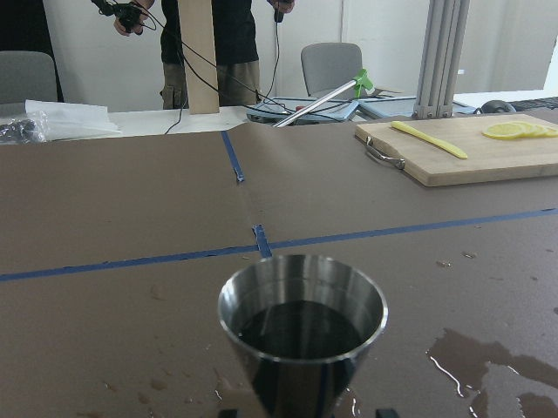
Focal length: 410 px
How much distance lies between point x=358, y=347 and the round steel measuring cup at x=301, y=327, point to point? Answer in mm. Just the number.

29

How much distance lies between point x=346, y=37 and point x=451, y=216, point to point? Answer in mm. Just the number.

2421

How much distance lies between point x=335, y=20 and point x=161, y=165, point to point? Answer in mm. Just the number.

2291

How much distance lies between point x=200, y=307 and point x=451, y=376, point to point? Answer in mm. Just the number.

169

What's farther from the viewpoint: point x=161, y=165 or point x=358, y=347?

point x=161, y=165

